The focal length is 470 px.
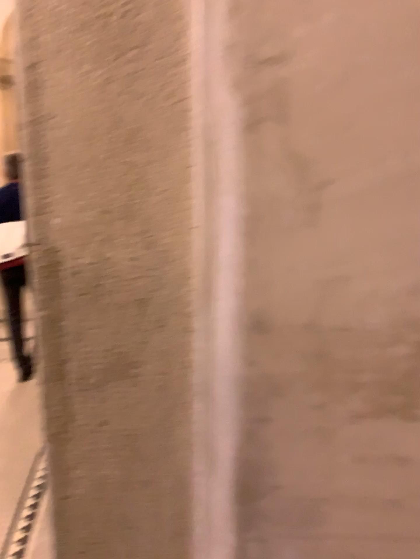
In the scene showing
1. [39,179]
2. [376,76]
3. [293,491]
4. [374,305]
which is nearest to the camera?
[376,76]

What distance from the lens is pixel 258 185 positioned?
378 millimetres

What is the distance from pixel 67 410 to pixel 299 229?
0.31 meters

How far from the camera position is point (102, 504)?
0.52m

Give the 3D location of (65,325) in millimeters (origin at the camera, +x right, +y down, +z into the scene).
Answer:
(-147, 48, 477)

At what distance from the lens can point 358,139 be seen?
0.36 metres

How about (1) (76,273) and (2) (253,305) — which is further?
(1) (76,273)

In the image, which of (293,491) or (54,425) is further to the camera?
(54,425)

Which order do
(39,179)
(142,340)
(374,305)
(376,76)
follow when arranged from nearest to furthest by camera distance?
(376,76) → (374,305) → (39,179) → (142,340)

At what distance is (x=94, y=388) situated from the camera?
1.62ft

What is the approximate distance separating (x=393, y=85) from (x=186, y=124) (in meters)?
0.19

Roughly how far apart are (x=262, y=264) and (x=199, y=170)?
125mm

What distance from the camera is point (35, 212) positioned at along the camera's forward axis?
47 cm

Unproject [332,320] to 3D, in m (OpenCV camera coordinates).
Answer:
(0.10, 0.04, 0.39)

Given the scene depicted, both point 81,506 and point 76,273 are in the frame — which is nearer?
point 76,273

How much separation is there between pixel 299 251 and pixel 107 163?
0.66 ft

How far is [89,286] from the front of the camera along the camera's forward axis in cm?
47

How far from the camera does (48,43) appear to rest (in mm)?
422

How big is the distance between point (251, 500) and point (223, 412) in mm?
87

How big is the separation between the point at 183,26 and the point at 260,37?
11 centimetres

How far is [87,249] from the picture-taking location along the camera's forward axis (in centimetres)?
46

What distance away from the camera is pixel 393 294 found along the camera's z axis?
0.38m

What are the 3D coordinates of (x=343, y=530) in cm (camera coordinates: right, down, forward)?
(12, 23, 42)
